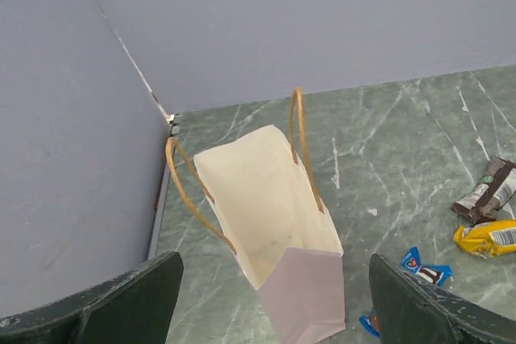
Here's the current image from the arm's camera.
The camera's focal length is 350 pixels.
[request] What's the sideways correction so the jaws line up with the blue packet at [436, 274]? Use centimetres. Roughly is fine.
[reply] Right: 17 centimetres.
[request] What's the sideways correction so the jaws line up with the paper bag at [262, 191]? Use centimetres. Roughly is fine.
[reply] Left: 3 centimetres.
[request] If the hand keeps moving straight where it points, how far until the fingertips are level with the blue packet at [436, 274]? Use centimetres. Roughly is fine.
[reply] 14 centimetres.
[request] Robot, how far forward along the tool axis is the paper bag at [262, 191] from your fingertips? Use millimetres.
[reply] 198 millimetres.
